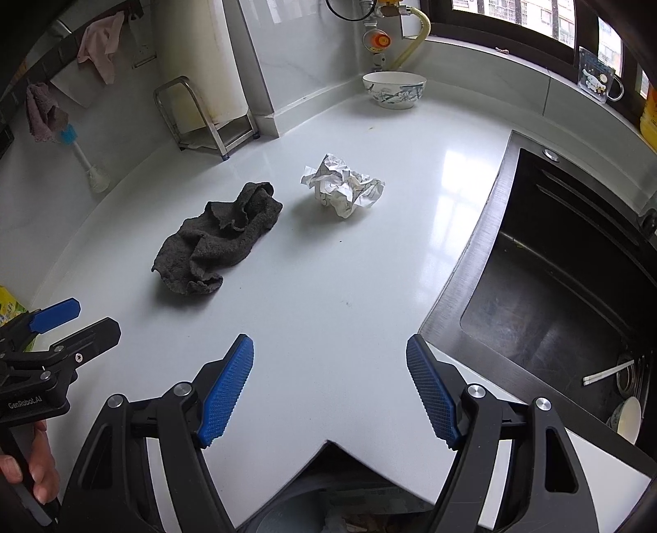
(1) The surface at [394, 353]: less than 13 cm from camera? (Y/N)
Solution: N.
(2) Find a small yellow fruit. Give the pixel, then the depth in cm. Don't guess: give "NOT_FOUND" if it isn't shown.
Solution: NOT_FOUND
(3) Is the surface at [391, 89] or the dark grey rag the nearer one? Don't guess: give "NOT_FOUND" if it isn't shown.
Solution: The dark grey rag.
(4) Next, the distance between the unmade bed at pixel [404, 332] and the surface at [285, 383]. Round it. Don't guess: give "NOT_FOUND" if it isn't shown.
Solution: NOT_FOUND
